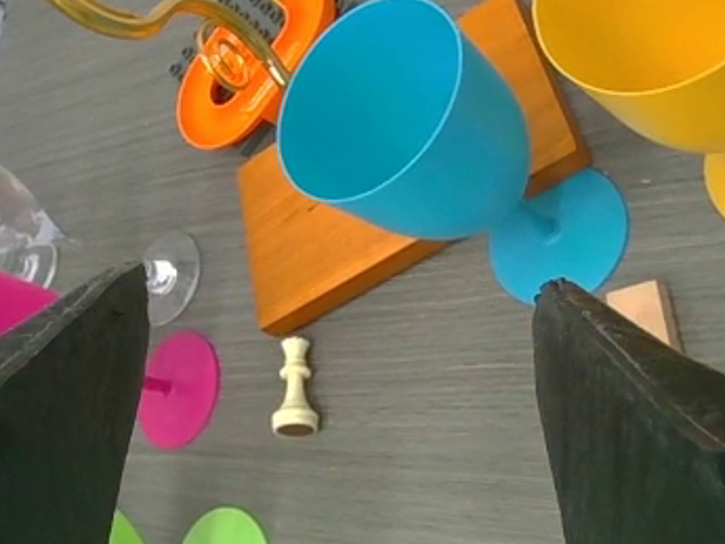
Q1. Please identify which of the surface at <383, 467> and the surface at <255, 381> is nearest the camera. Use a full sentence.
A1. Of the surface at <383, 467> and the surface at <255, 381>, the shallower in depth is the surface at <383, 467>.

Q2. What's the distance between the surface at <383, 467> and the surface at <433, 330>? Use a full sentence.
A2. The surface at <383, 467> and the surface at <433, 330> sit about 7.5 cm from each other.

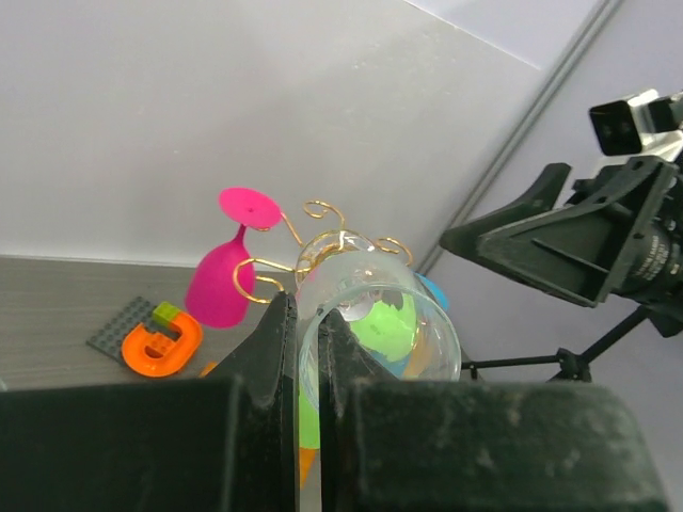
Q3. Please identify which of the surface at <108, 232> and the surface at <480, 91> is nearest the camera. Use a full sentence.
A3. Of the surface at <108, 232> and the surface at <480, 91>, the shallower in depth is the surface at <108, 232>.

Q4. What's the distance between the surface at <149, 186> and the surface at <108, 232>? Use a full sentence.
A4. The surface at <149, 186> and the surface at <108, 232> sit about 11.9 cm from each other.

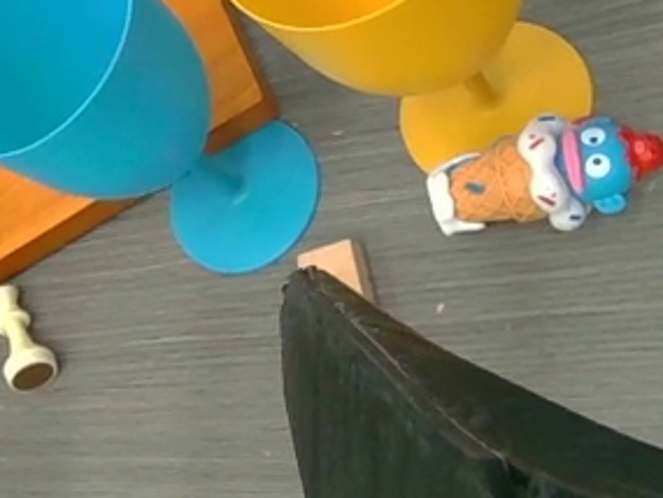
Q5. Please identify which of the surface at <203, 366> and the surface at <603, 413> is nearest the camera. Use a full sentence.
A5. Of the surface at <203, 366> and the surface at <603, 413>, the shallower in depth is the surface at <603, 413>.

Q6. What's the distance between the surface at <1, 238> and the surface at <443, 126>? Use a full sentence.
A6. The surface at <1, 238> and the surface at <443, 126> sit about 21.8 cm from each other.

